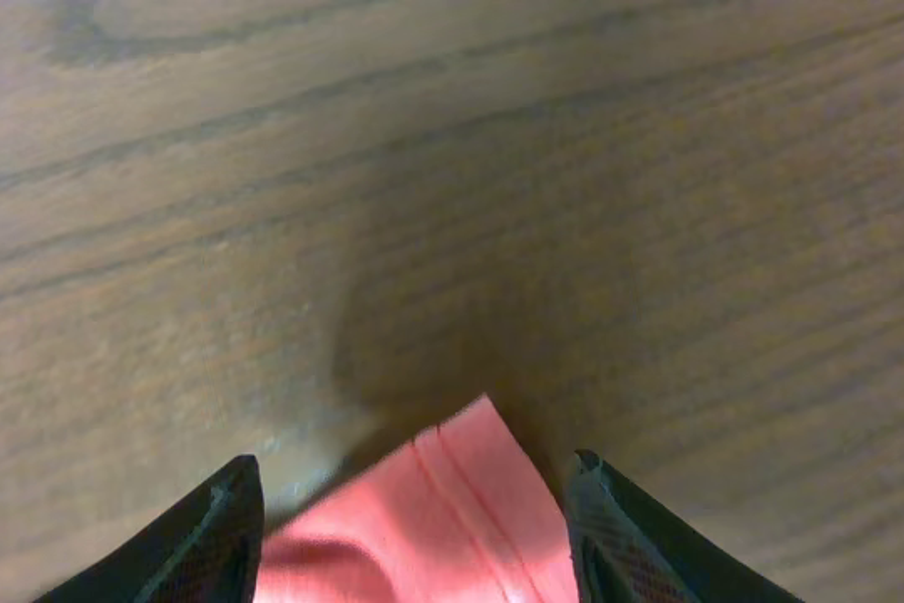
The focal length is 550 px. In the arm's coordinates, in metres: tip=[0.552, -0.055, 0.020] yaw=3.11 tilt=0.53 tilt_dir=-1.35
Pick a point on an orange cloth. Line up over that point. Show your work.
Orange cloth: at (439, 530)
Spot straight below the gripper: (427, 464)
Offset right in the picture ≈ 0.002 m
Offset up in the picture ≈ -0.015 m
Picture right, in the arm's axes = (cos(yaw), sin(yaw)) = (cos(3.11), sin(3.11)) = (-1.000, 0.032)
Picture up, in the arm's axes = (-sin(yaw), cos(yaw)) = (-0.032, -1.000)
Move = offset right × picture right + offset up × picture up = 0.002 × (-1.000, 0.032) + (-0.015) × (-0.032, -1.000) = (-0.002, 0.015) m
New position = tip + move = (0.552, -0.055) + (-0.002, 0.015) = (0.550, -0.040) m
Length of the move = √((-0.002)² + 0.015²) = 0.015 m
Lined up already (within 0.02 m)? 0.015 < 0.02, so yes
